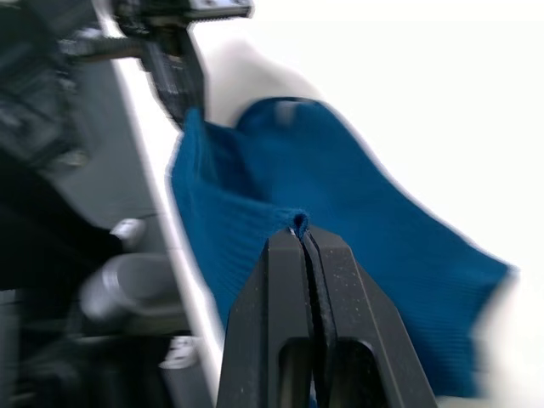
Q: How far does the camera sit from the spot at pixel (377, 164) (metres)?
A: It's about 0.193 m away.
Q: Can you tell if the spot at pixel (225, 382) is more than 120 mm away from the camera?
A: nope
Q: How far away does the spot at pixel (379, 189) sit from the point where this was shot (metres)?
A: About 0.183 m.
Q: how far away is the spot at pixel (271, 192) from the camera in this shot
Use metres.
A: I'd say 0.205 m.
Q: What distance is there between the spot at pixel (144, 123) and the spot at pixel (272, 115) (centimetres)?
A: About 13.0 cm apart.
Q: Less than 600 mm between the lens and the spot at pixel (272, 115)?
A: yep
